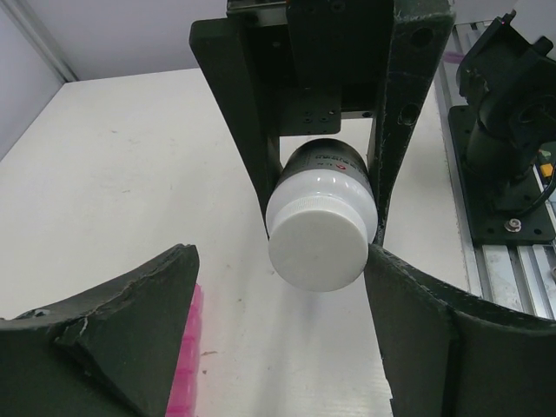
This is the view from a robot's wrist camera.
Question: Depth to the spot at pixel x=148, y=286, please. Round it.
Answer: About 10 cm.

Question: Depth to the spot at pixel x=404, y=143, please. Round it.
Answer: About 16 cm.

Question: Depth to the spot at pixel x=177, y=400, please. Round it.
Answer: About 28 cm.

